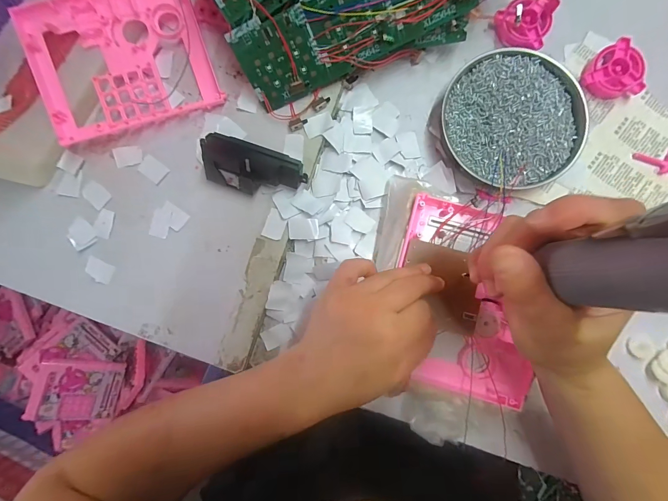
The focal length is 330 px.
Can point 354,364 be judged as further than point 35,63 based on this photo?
No

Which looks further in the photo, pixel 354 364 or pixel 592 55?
pixel 592 55

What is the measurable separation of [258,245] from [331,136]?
0.133 m

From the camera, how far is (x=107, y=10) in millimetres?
319

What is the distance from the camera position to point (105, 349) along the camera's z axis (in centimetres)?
78.1

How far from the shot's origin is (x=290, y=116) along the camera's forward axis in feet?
1.091

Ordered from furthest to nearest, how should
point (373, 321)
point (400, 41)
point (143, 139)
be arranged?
point (143, 139), point (400, 41), point (373, 321)

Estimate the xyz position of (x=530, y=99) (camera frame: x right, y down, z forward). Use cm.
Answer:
(19.0, -14.6, 31.7)

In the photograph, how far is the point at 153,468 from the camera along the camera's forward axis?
250 millimetres

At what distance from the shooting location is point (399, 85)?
34.3cm

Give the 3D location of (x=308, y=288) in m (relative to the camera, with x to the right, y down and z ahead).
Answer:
(-0.026, 0.039, 0.336)

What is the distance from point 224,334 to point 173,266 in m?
0.087

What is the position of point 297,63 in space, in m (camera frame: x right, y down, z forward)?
(-0.035, -0.176, 0.309)

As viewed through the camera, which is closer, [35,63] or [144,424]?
[144,424]

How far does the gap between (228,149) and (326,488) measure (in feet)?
1.167

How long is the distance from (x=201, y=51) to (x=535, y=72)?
0.335 m

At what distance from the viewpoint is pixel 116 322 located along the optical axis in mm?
331

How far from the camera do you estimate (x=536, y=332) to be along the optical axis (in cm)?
18.1

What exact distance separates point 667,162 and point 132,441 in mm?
547

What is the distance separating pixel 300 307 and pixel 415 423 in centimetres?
15.3

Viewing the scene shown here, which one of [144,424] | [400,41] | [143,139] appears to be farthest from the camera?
[143,139]

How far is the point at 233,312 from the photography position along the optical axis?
0.325 metres

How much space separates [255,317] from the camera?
32.3 cm
